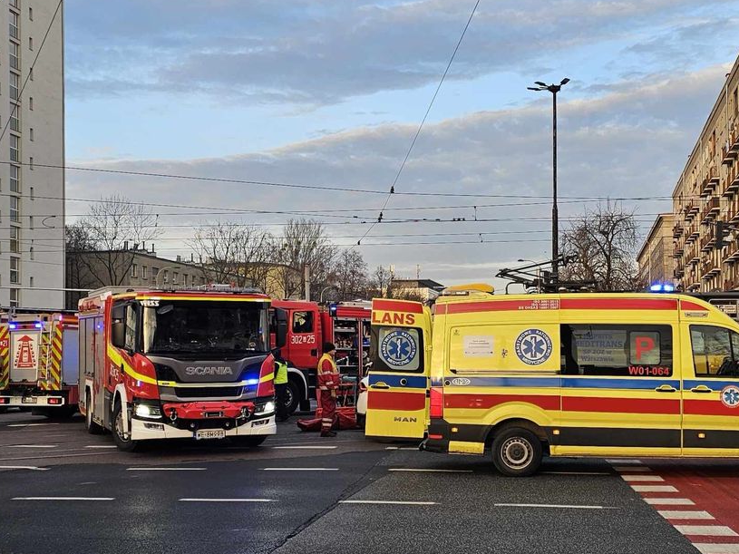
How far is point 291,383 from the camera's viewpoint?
2661cm

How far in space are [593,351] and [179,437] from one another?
700 cm

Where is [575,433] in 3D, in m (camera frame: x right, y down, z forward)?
(2.71, 2.07, 13.28)

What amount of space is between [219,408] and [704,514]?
8.76 metres

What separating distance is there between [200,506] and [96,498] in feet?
4.88

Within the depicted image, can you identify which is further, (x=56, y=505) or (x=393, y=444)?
(x=393, y=444)

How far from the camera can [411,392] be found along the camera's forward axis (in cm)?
1517

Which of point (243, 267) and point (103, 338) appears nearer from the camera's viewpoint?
point (103, 338)

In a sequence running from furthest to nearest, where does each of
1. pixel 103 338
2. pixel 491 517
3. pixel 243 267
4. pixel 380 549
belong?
pixel 243 267 > pixel 103 338 > pixel 491 517 > pixel 380 549

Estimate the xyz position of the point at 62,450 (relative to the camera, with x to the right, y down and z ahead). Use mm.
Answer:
(-5483, 3093, 18126)

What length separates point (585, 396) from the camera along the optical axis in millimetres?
13279

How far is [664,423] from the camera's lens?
13.1 meters

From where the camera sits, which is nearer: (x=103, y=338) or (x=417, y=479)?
(x=417, y=479)

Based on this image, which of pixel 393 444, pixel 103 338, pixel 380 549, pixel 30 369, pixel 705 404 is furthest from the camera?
pixel 30 369

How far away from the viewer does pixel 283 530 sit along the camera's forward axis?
9.29 meters

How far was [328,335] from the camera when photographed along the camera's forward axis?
90.4ft

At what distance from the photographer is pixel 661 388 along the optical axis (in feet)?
43.1

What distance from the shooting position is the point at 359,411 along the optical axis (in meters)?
20.6

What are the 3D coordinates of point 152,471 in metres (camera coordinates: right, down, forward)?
(-3.09, 2.78, 14.46)

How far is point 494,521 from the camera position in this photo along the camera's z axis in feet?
32.0

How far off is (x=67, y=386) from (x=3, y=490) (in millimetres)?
13651

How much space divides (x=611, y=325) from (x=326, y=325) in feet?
48.6

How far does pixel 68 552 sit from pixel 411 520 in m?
3.25
